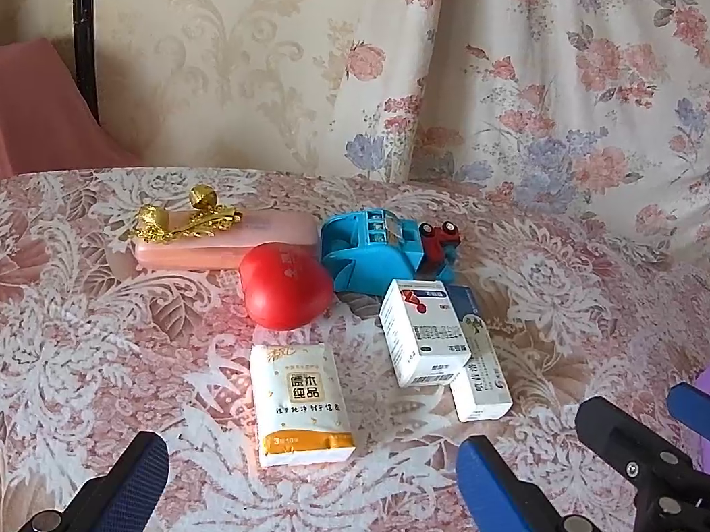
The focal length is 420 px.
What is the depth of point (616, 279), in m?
0.422
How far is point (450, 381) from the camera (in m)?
0.284
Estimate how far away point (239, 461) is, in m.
0.235
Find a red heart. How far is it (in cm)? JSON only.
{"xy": [285, 283], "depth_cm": 26.5}
